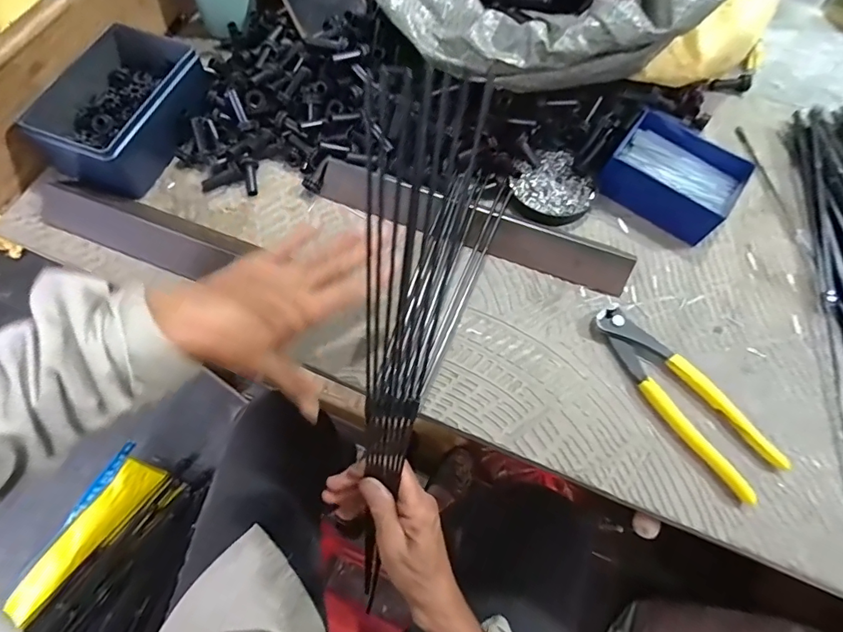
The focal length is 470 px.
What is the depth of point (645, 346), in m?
0.35
